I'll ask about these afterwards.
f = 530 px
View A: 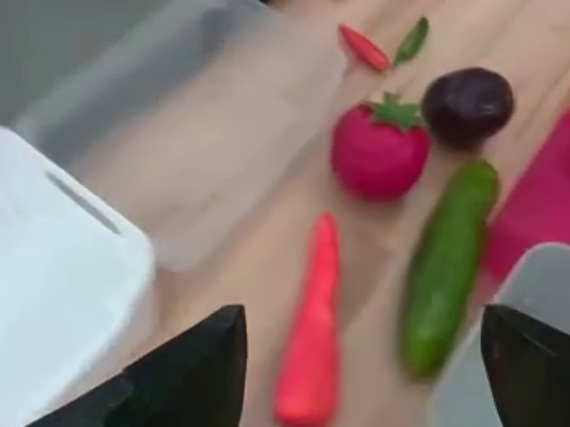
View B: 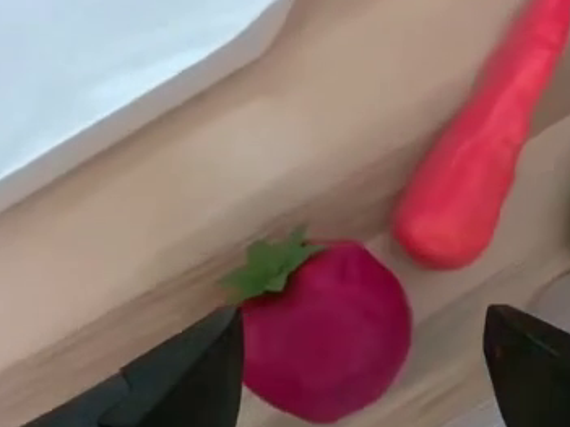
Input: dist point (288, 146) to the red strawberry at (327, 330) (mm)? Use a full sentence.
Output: The distance from point (288, 146) to the red strawberry at (327, 330) is 89 millimeters.
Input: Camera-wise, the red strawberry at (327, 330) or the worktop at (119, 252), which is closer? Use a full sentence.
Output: Of the two, the red strawberry at (327, 330) and the worktop at (119, 252), the one nearest the camera is the red strawberry.
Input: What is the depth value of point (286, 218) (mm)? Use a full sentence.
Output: The depth of point (286, 218) is 229 millimeters.
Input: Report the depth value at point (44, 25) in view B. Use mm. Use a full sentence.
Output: The z-distance from the camera to point (44, 25) in view B is 217 millimeters.
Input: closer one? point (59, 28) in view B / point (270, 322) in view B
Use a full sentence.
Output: Of point (270, 322) in view B and point (59, 28) in view B, the one nearer the lens is point (270, 322) in view B.
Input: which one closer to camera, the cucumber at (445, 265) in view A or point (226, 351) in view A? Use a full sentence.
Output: Of the cucumber at (445, 265) in view A and point (226, 351) in view A, the lower depth value goes to point (226, 351) in view A.
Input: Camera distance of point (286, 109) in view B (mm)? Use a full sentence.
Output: Point (286, 109) in view B has a depth from the camera of 228 millimeters.
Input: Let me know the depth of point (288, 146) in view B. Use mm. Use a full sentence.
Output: The z-distance from the camera to point (288, 146) in view B is 228 millimeters.
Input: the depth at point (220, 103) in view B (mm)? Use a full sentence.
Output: In camera coordinates, point (220, 103) in view B has a depth of 227 millimeters.
